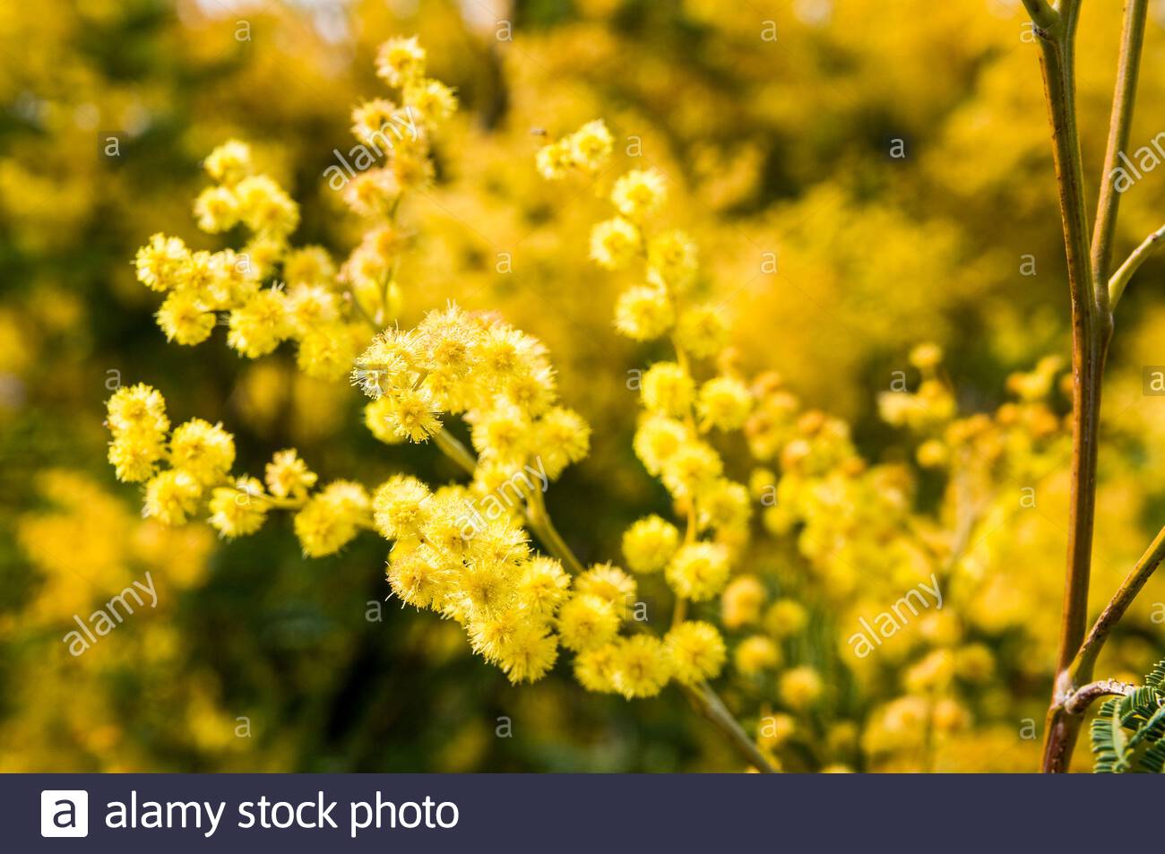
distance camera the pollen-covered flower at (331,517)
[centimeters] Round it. It's about 17 cm away.
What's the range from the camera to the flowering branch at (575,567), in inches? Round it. I'd say 7 in.
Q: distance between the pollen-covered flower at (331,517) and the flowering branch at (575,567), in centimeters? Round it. 3 cm or so.
